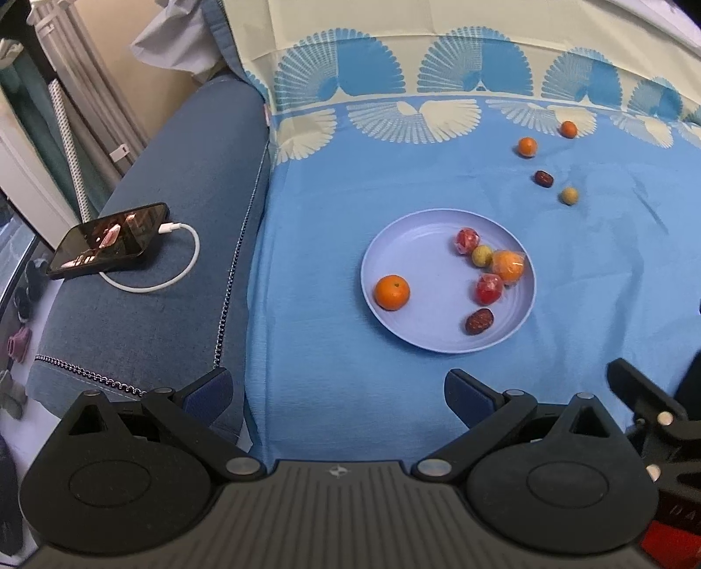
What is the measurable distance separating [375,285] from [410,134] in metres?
0.349

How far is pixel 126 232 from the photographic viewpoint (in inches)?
10.42

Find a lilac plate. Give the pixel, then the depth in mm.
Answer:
(416,324), 335 mm

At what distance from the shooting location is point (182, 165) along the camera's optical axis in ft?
1.199

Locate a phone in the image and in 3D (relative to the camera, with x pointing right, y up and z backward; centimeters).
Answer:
(109,238), at (-23.1, 5.4, -26.3)

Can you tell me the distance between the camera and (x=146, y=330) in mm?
239

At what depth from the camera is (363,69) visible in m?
0.536

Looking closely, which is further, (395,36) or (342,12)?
(395,36)

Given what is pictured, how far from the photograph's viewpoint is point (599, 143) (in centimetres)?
44.4

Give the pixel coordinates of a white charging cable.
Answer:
[191, 266]

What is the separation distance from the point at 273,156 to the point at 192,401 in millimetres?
570

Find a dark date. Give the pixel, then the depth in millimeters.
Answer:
(478, 321), 306 millimeters

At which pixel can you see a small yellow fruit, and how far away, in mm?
[482, 255], 345 mm

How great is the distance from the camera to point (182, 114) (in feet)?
1.555

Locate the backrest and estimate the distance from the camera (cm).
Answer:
[438, 26], 46.2 cm

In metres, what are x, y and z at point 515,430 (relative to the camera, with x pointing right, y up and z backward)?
(0.047, -0.037, -0.073)

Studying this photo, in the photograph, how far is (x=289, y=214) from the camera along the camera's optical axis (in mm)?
475

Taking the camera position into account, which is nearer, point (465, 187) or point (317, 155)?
point (465, 187)

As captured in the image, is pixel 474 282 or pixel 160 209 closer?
pixel 160 209

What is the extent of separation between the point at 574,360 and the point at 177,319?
393 mm

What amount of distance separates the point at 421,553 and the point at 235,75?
2.503 ft

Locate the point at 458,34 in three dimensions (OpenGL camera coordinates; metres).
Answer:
(0.236, 0.519, -0.468)

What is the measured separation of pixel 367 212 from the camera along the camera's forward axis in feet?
1.485
